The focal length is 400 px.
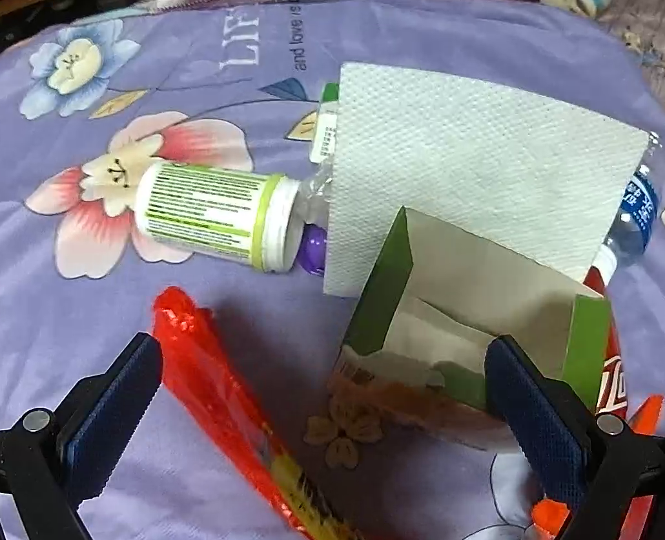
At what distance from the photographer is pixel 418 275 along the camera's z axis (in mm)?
131

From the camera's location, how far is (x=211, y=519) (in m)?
0.167

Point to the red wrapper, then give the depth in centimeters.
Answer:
[229, 399], 14.3 centimeters

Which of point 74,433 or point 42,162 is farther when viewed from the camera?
point 42,162

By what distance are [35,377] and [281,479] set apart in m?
0.179

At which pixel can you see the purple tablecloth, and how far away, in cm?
(10,328), 20.1 cm

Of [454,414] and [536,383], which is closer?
[536,383]

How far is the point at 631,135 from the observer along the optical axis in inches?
4.84

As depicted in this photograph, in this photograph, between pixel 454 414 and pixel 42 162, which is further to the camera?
pixel 42 162

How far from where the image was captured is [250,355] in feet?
0.689

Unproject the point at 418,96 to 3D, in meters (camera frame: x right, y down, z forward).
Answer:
(0.033, -0.065, 0.137)

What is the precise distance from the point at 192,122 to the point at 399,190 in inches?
6.69

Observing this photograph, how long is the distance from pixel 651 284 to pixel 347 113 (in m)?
0.283

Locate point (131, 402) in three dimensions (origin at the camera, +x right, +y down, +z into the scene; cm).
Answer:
(-5.0, 3.5, 8.8)

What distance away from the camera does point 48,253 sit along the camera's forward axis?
0.225 m

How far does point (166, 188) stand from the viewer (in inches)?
7.77

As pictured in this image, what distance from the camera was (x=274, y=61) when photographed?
1.050 feet

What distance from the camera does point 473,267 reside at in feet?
0.437

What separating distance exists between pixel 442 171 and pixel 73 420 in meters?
0.153
